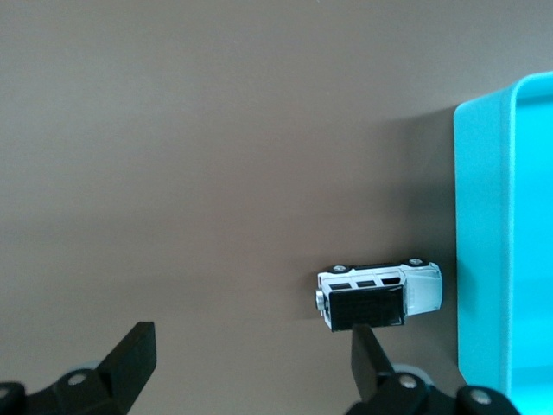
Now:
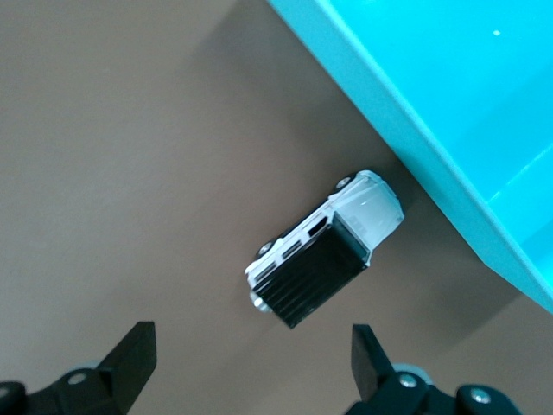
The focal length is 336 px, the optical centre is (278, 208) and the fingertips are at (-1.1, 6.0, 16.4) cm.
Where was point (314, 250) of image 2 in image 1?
[382, 295]
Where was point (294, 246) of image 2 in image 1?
[367, 282]
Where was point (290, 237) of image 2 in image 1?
[365, 274]
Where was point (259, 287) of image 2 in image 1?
[332, 294]
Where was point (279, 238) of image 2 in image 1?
[353, 268]
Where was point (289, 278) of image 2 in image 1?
[354, 301]
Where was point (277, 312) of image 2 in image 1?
[332, 315]
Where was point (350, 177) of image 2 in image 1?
[422, 261]
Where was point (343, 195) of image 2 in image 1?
[415, 271]
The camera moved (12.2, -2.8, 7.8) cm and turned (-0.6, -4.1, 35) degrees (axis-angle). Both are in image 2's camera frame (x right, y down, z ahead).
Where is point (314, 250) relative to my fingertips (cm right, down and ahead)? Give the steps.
Match in image 1: (382, 295)
Lens distortion: small
Without the rotation = (382, 295) rotated by (0.6, 4.1, -35) degrees = (439, 209)
Shift in x = 439 - 314 = 125 px
Pixels from centre = 439 - 278 = 161 px
Depth = (focal length * move right - pixels from centre * move ahead) / shift = (336 * 12.2 - 161 * 7.8) / 125 = (4099.2 - 1255.8) / 125 = 2843.4 / 125 = 22.7 cm
Right of the camera = (x - centre x) * depth / focal length = (314 - 278) * 22.7 / 336 = 2.4 cm
Down from the camera = (y - centre y) * depth / focal length = (250 - 208) * 22.7 / 336 = 2.8 cm
Offset = (right, down, depth) - fingertips = (2.4, 2.8, 22.7) - (-1.1, 6.0, 16.4) = (3.5, -3.2, 6.3) cm
Between the fingers? no
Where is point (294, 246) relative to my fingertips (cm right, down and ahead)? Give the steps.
Match in image 1: (367, 282)
Lens distortion: small
Without the rotation = (367, 282) rotated by (0.6, 4.1, -35) degrees = (418, 207)
Shift in x = 418 - 294 = 124 px
Pixels from centre = 418 - 278 = 140 px
Depth = (focal length * move right - pixels from centre * move ahead) / shift = (336 * 12.2 - 140 * 7.8) / 124 = (4099.2 - 1092) / 124 = 3007.2 / 124 = 24.3 cm
Right of the camera = (x - centre x) * depth / focal length = (294 - 278) * 24.3 / 336 = 1.2 cm
Down from the camera = (y - centre y) * depth / focal length = (246 - 208) * 24.3 / 336 = 2.7 cm
Offset = (right, down, depth) - fingertips = (1.2, 2.7, 24.3) - (-1.1, 6.0, 16.4) = (2.3, -3.3, 7.9) cm
Between the fingers? no
